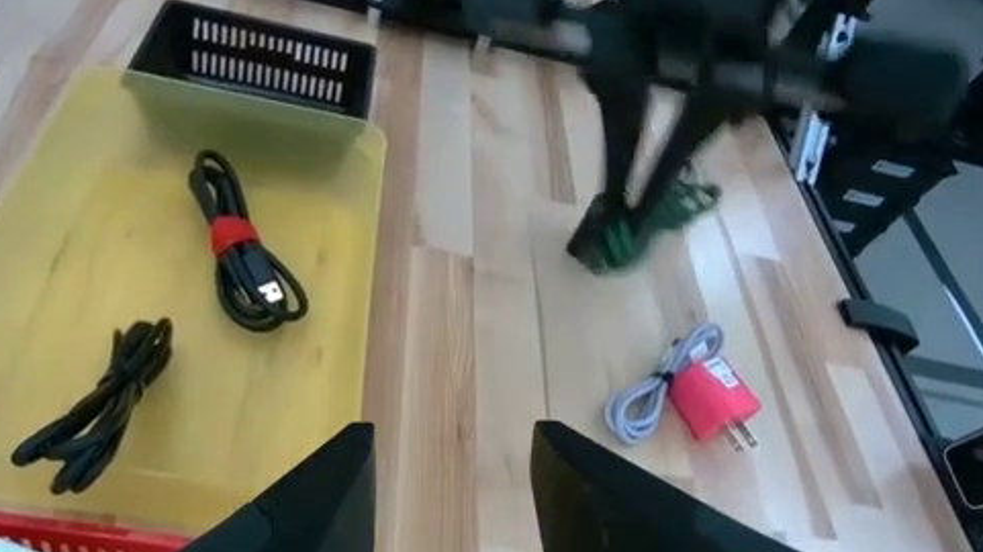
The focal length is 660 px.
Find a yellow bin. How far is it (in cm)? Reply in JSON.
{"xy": [90, 260], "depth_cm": 38.7}
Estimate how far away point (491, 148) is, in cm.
54.2
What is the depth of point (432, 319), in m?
0.419
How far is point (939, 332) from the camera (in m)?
1.938
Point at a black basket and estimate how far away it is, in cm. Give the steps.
Location: (207, 46)
Edge pixels: (149, 34), (371, 80)
Size in the image = sqrt((371 - 149)^2 + (80 - 34)^2) = 227 px
Real size ≈ 15.6 cm
Depth = focal length * real size / size in the image = 660 * 15.6 / 227 = 45.4 cm
